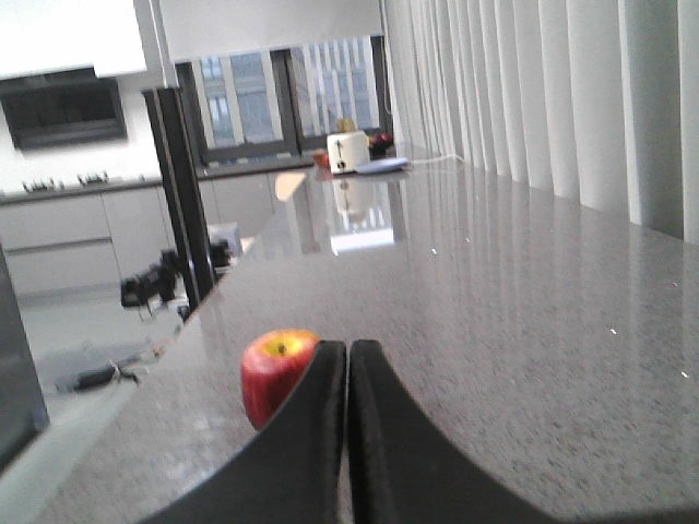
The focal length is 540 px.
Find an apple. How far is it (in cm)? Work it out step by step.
Pixel: (275, 374)
Edges: (244, 404), (297, 330)
Apparent span = √((297 − 244)² + (404 − 330)²) = 91 px
Physical span ≈ 6.3 cm
Depth = focal length × physical span ÷ apparent span = 540 × 6.3 ÷ 91 = 37.4 cm
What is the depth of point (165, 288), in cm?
239.7
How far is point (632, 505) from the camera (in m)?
0.279
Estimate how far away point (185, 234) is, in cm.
213.6
